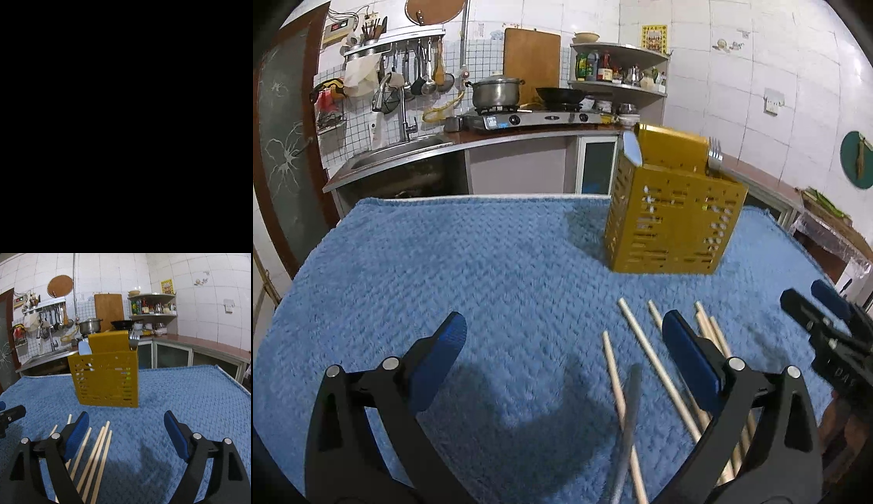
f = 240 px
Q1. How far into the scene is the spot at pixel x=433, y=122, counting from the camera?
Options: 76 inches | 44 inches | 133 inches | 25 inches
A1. 44 inches

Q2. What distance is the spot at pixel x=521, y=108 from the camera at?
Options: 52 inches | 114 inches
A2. 52 inches

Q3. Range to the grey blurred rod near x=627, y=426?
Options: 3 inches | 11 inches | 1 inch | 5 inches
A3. 5 inches

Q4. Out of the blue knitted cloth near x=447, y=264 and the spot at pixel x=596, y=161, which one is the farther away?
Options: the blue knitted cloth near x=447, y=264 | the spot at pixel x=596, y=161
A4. the spot at pixel x=596, y=161

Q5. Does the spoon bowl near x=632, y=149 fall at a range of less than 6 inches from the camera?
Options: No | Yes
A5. No

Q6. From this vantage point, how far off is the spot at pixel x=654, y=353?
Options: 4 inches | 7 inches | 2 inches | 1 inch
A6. 7 inches

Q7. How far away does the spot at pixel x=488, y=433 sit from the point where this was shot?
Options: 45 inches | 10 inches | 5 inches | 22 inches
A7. 5 inches

